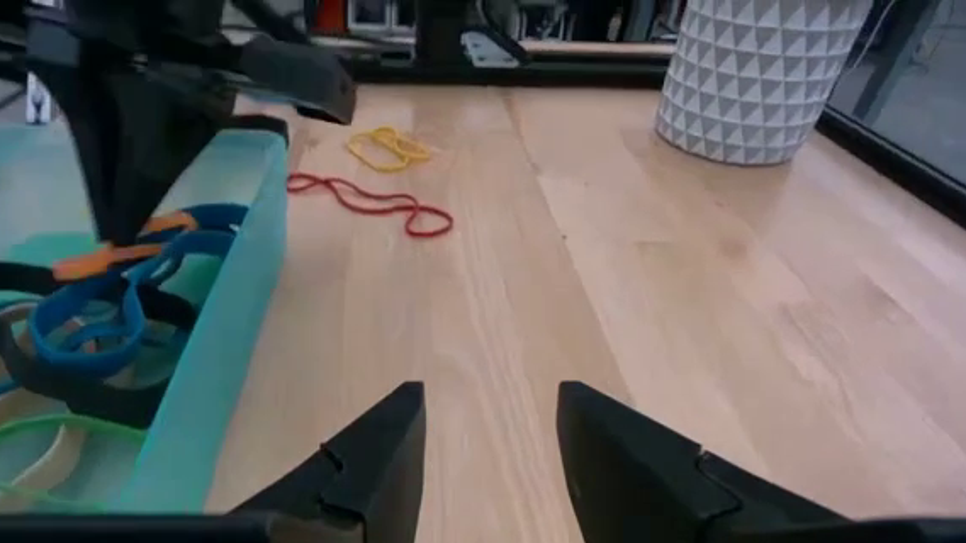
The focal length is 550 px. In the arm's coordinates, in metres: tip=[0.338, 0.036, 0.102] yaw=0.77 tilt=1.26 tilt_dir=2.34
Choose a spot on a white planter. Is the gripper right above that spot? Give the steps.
White planter: pixel (763, 48)
Spot straight below the gripper: below the image
Error right in the image ≈ 0.233 m
Error up in the image ≈ 0.366 m
Image right, in the arm's axes = (cos(yaw), sin(yaw)) = (cos(0.77), sin(0.77)) = (0.718, 0.696)
Image up, in the arm's axes = (-sin(yaw), cos(yaw)) = (-0.696, 0.718)
Move = error right · image right + error up · image up = 0.233 · (0.718, 0.696) + 0.366 · (-0.696, 0.718) = (-0.087, 0.425) m
Target = tip + move = (0.338, 0.036) + (-0.087, 0.425) = (0.251, 0.461) m
Length of the move = √((-0.087)² + 0.425²) = 0.434 m
Lined up (within 0.02 m)? 0.434 ≥ 0.02, so no
